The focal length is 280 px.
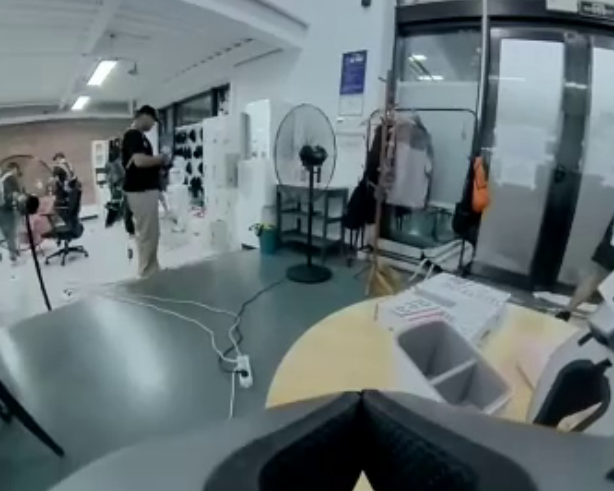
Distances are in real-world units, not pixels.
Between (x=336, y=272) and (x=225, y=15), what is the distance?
272.1 centimetres

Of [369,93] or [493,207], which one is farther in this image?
[369,93]

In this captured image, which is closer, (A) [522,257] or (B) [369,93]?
(A) [522,257]

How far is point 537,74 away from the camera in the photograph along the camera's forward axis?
1.758 m

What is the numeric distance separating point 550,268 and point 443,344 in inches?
106.11

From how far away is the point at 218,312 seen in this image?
6.311ft

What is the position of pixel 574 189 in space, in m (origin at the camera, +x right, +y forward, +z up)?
(2.328, 1.745, 0.545)

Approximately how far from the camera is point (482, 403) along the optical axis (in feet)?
0.831

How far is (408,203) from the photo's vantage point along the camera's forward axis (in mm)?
2411

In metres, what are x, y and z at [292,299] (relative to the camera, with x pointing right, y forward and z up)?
(-0.119, 2.120, -0.416)

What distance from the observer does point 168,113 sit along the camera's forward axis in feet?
18.029

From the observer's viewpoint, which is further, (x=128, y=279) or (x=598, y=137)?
(x=128, y=279)

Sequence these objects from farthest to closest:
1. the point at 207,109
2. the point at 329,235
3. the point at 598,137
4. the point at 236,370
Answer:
the point at 207,109
the point at 329,235
the point at 598,137
the point at 236,370

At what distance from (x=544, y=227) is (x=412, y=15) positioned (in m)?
2.589

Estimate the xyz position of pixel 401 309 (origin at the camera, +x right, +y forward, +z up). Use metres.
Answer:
(0.159, 0.446, -0.109)

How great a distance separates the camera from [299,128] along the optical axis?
9.119 ft

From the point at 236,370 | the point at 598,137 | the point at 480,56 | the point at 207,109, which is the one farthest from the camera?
the point at 207,109

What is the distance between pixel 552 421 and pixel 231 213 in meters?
3.706

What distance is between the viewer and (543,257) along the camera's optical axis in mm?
2028

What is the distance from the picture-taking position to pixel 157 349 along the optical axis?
1505mm

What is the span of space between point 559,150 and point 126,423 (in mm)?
3502

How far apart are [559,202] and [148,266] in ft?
13.343

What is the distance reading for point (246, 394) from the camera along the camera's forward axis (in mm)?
1201
